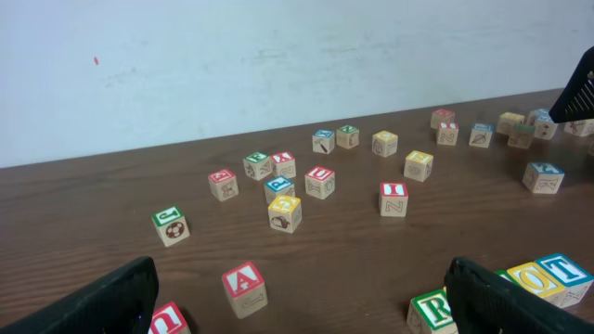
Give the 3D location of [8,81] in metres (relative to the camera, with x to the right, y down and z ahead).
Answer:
(-0.496, -0.147, 0.509)

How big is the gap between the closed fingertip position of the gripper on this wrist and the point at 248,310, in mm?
197

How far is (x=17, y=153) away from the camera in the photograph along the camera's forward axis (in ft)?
1.852

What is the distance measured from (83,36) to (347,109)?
1.630 feet

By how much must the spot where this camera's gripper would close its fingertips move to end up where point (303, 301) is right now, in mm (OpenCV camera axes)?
(4, 90, 182)

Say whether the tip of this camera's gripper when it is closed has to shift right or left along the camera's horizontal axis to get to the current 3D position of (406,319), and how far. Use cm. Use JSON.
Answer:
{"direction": "right", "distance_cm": 9.1}

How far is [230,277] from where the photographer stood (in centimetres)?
26.7

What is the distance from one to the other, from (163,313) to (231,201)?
19.1 cm

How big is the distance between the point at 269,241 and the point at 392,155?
0.264 metres

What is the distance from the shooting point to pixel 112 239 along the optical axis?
0.367 meters

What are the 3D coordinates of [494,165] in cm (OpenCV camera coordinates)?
(29.3, -0.3, 45.1)

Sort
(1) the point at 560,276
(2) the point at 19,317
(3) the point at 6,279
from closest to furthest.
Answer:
(1) the point at 560,276 < (2) the point at 19,317 < (3) the point at 6,279

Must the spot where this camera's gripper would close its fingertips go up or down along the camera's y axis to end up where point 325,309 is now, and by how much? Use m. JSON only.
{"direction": "down", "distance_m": 0.093}

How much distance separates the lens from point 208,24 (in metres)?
0.527

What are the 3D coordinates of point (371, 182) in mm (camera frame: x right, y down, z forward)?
(104, 22, 436)

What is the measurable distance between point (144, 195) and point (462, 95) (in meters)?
0.684

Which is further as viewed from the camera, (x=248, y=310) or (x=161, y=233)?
(x=161, y=233)

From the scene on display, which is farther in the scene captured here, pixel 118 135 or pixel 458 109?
pixel 458 109

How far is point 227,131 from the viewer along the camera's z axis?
2.047 ft

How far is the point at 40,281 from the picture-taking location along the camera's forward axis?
31.7cm

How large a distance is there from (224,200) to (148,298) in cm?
33.4

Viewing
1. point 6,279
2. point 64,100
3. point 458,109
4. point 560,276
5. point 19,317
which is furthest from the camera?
point 458,109

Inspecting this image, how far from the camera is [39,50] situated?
497 millimetres

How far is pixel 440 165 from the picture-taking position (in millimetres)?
461

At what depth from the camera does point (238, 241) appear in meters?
0.349

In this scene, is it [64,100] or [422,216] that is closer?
[422,216]

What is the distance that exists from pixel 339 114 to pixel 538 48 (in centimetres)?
47.7
